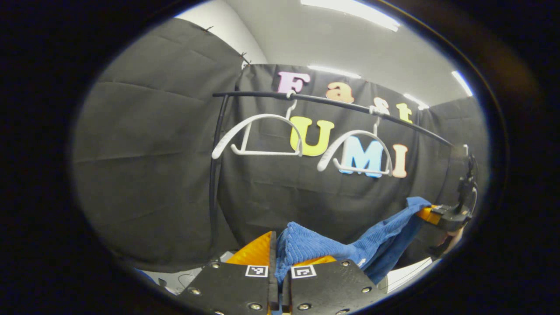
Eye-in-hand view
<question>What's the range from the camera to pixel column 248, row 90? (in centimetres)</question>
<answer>105.6 centimetres</answer>
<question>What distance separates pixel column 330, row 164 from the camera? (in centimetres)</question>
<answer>95.3 centimetres</answer>
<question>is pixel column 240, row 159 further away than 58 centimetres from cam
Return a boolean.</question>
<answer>true</answer>
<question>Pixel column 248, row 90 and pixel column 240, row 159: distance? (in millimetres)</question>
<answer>685 millimetres</answer>
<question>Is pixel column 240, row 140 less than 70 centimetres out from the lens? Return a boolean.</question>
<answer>false</answer>
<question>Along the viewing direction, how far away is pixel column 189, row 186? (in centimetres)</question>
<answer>76.7 centimetres</answer>
